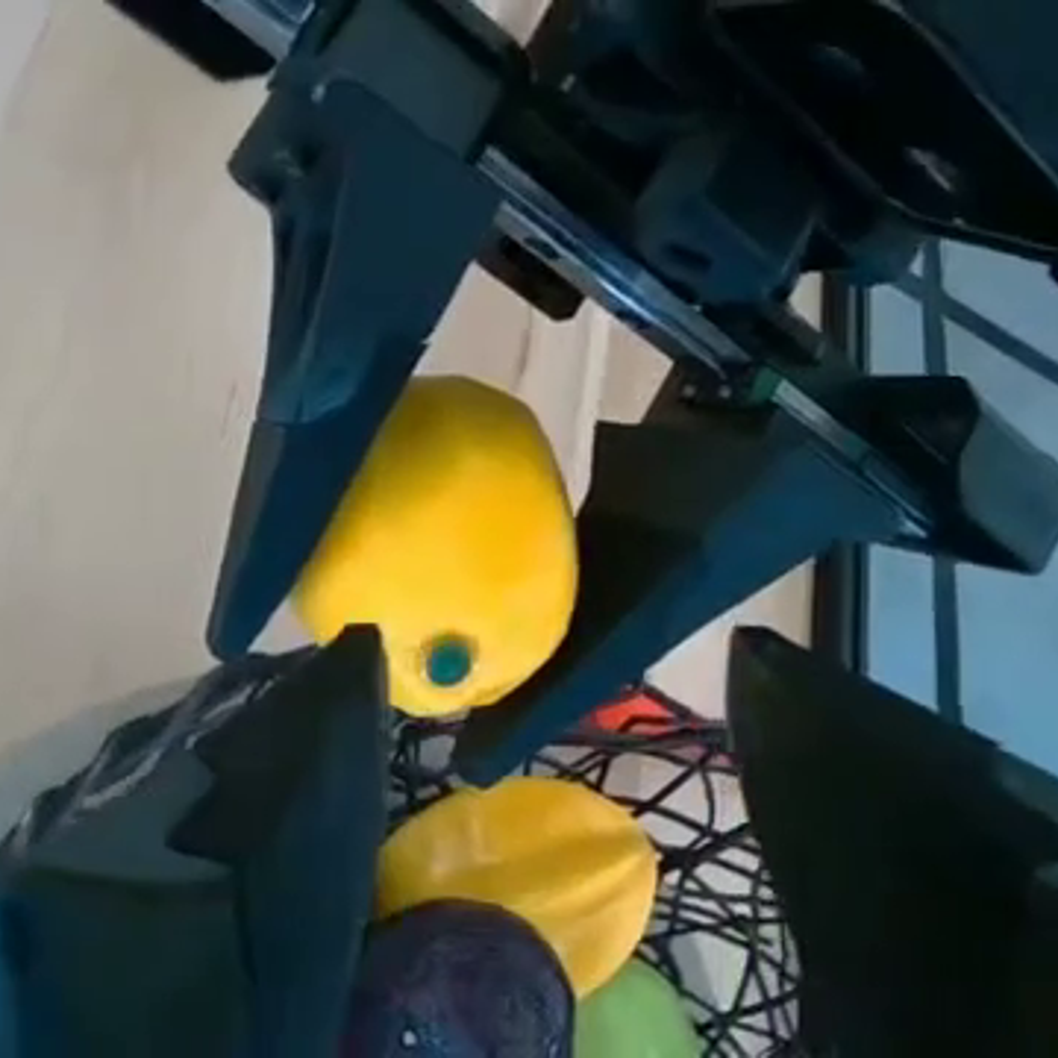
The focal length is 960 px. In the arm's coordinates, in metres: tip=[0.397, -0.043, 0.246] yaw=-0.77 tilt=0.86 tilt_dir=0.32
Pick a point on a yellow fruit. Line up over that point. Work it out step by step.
Yellow fruit: at (445, 559)
Where the gripper would land: (421, 731)
Gap right in the image ≈ -0.003 m
Gap up in the image ≈ 0.021 m
Image right, in the arm's axes = (cos(yaw), sin(yaw)) = (cos(-0.77), sin(-0.77)) = (0.718, -0.696)
Image up, in the arm's axes = (-sin(yaw), cos(yaw)) = (0.696, 0.718)
Move = gap right * image right + gap up * image up = -0.003 * (0.718, -0.696) + 0.021 * (0.696, 0.718) = (0.012, 0.017) m
New position = tip + move = (0.397, -0.043) + (0.012, 0.017) = (0.409, -0.026) m
Length of the move = sqrt(0.012^2 + 0.017^2) = 0.021 m
Already lined up (within 0.02 m)? 0.021 >= 0.02, so no
